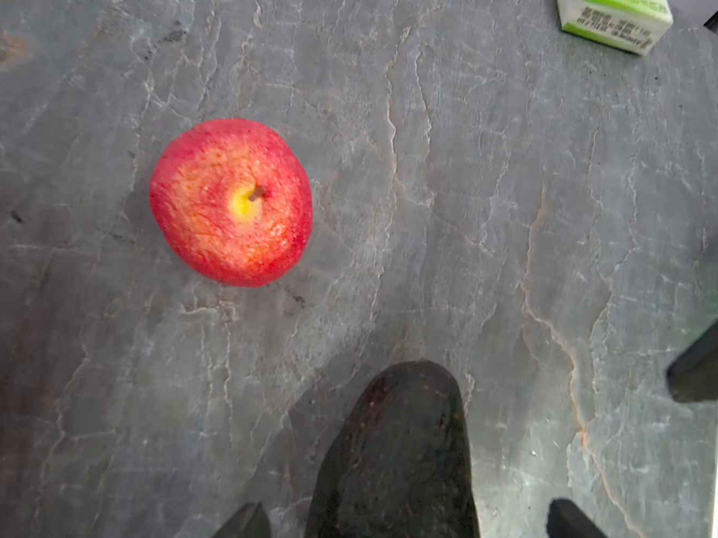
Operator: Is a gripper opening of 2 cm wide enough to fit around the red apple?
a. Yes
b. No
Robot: b. No
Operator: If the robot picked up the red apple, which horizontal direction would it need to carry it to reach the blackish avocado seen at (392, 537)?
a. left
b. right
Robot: b. right
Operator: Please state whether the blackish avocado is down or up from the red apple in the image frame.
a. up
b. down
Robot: b. down
